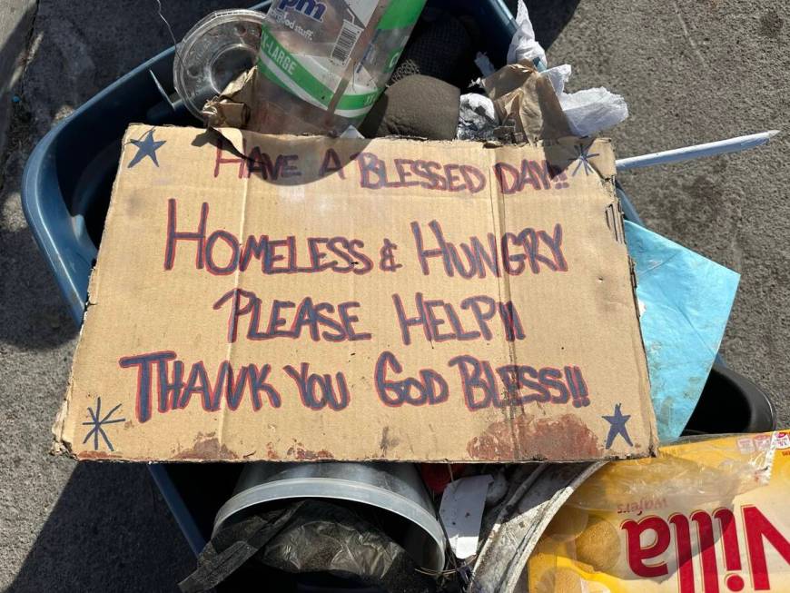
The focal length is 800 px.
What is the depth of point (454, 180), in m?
0.616
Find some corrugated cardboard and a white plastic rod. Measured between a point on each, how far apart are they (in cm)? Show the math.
Corrugated cardboard: at (327, 298), depth: about 58.3 cm
White plastic rod: at (696, 152), depth: about 66.8 cm
Gap in the image plane: about 32.5 cm
Depth gap = 66.8 - 58.3 = 8.5 cm
Total distance = sqrt(gap in the image plane^2 + depth gap^2) = sqrt(32.5^2 + 8.5^2) = 33.6 cm
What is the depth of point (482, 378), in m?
0.574
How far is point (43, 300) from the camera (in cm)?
88.4
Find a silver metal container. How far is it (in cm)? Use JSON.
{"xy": [345, 487], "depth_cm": 53.5}
